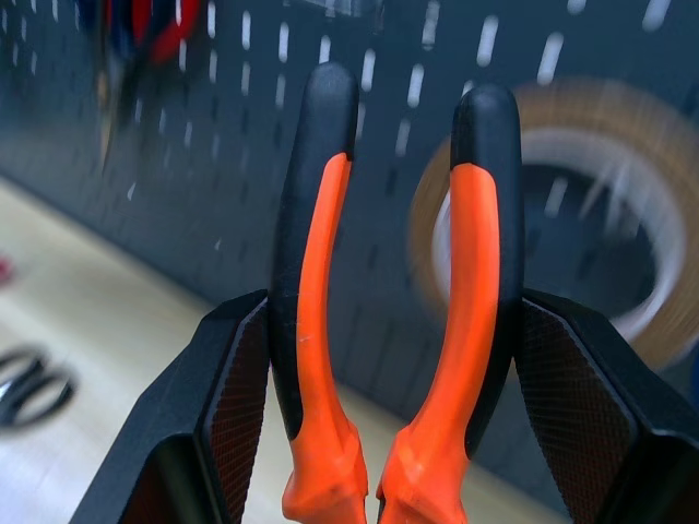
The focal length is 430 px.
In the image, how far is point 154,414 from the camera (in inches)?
2.43

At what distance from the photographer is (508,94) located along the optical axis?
9.2 centimetres

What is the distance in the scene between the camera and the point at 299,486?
84 mm

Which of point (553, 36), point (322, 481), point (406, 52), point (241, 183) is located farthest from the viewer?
point (241, 183)

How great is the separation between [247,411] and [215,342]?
0.045ft

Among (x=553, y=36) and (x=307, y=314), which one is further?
(x=553, y=36)

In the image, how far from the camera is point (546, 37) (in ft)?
0.425

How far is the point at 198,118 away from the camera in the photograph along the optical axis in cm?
21.4

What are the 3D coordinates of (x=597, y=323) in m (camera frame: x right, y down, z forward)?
(0.044, 0.011, 0.074)

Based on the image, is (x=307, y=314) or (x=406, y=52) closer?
(x=307, y=314)

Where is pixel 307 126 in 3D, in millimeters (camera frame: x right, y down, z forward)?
(-8, -29, 91)

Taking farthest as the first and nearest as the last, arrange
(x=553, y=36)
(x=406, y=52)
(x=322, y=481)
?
(x=406, y=52) > (x=553, y=36) > (x=322, y=481)

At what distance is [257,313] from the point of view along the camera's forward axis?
8.4cm

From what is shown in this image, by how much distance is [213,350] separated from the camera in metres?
0.071

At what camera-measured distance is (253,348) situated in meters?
0.080

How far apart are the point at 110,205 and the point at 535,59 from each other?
28.0 cm

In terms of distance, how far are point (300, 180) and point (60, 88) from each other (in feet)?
0.870

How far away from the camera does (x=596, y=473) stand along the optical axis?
0.064 m

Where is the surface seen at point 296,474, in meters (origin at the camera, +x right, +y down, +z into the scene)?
(-0.010, 0.043, 0.086)

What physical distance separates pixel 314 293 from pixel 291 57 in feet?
0.417

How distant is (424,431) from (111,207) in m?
0.292

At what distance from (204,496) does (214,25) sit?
188 mm

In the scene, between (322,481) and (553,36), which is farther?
(553,36)
